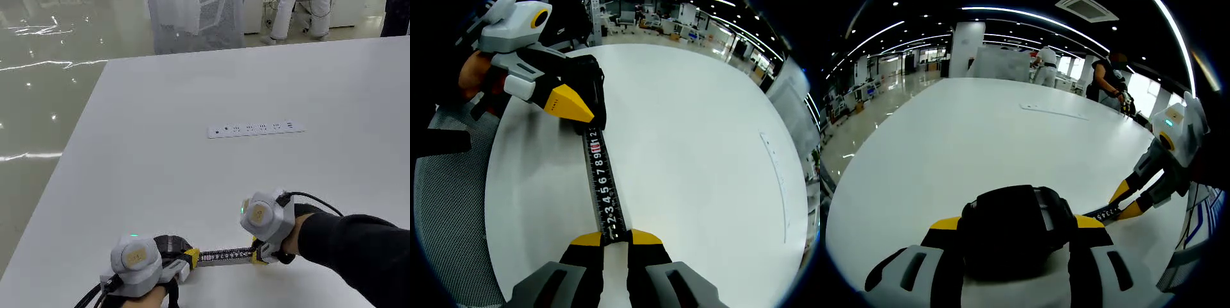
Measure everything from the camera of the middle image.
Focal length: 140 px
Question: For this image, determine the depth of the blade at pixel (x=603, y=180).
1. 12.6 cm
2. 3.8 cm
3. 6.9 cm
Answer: 1. 12.6 cm

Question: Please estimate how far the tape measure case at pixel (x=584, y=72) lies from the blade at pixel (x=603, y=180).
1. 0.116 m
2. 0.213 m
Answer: 1. 0.116 m

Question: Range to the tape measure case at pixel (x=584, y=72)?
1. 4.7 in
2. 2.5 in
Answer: 1. 4.7 in

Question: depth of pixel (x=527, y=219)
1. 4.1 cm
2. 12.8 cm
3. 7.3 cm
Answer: 2. 12.8 cm

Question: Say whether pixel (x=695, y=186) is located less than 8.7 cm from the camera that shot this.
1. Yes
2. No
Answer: 2. No

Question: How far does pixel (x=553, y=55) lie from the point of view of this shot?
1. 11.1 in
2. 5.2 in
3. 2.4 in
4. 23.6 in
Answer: 2. 5.2 in

